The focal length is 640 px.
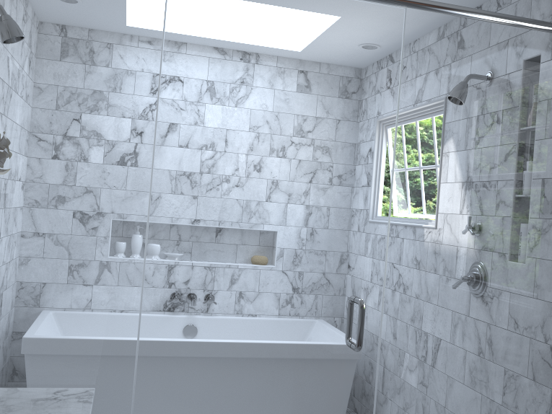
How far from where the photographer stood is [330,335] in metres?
5.77

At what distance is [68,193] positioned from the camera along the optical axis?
248 inches

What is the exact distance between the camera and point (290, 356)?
205 inches

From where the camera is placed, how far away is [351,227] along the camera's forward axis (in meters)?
6.64

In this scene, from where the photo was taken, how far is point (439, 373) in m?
5.06

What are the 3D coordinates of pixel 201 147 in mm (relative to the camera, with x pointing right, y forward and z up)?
(-766, 6655, 616)

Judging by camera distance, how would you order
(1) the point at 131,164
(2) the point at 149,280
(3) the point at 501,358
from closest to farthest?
(3) the point at 501,358
(2) the point at 149,280
(1) the point at 131,164

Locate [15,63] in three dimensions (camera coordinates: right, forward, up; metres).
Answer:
(-2.49, 6.25, 1.37)

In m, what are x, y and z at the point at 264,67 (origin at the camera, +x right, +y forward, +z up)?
(-0.13, 7.19, 1.57)

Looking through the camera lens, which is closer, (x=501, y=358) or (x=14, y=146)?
(x=501, y=358)

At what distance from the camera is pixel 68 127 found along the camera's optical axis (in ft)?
21.6

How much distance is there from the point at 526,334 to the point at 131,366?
3069 millimetres

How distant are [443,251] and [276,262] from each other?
5.36ft

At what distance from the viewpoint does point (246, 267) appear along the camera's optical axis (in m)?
6.18

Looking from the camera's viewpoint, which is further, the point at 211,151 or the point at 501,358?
the point at 211,151

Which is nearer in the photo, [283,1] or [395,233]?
[395,233]

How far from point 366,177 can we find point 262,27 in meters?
2.09

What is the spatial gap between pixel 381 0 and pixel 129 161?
4.66m

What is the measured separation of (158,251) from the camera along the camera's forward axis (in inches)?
241

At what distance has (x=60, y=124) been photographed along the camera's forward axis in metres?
6.60

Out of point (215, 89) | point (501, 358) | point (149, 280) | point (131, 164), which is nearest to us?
point (501, 358)

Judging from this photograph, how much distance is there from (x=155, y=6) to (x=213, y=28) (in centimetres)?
67

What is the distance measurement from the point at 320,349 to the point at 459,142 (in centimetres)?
238
